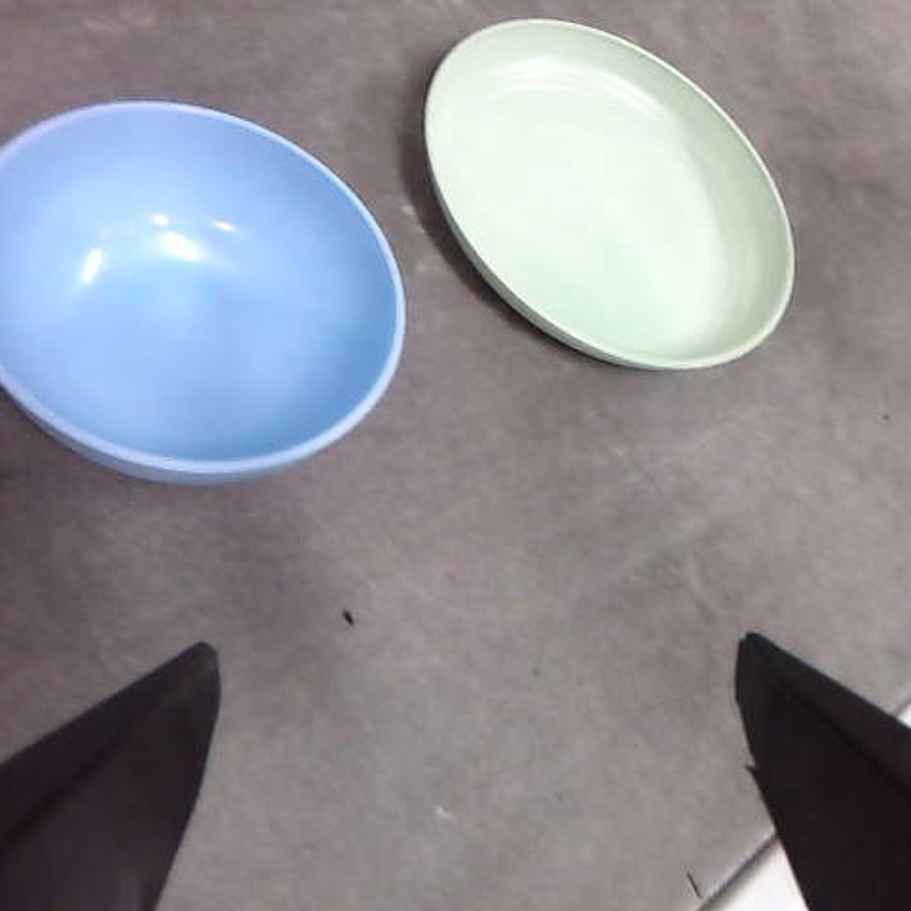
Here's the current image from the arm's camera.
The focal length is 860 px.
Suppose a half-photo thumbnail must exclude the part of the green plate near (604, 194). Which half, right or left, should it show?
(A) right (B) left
(B) left
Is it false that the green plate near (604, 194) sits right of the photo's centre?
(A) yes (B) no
(B) no
